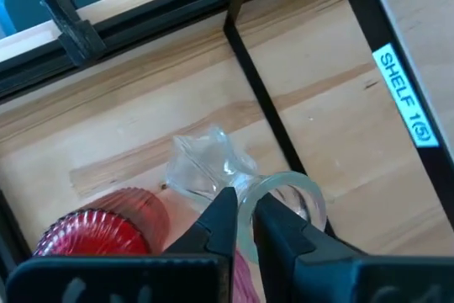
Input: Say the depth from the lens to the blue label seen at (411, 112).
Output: roughly 9.0 centimetres
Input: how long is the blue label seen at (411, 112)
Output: roughly 3.6 centimetres
